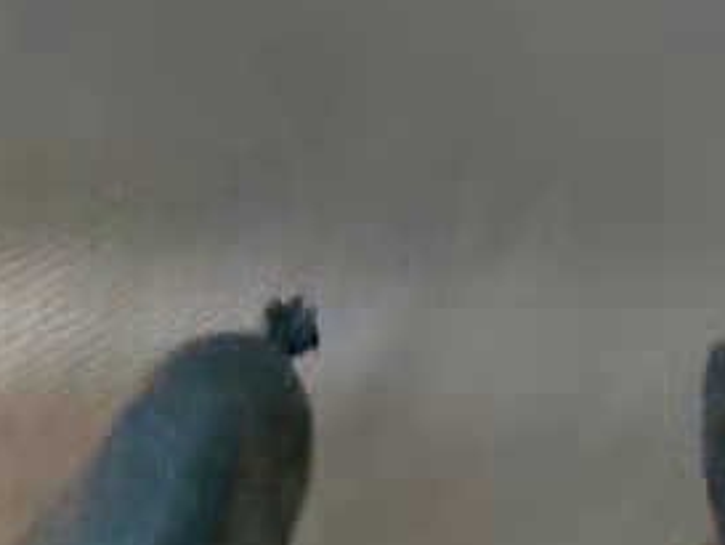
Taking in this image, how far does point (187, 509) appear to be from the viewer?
2.56 inches

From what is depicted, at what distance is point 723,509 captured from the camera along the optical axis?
9.4cm

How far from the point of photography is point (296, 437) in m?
0.089

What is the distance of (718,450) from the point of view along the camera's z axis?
94mm

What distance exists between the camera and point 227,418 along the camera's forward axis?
7.3cm

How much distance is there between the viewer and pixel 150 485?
0.217 feet
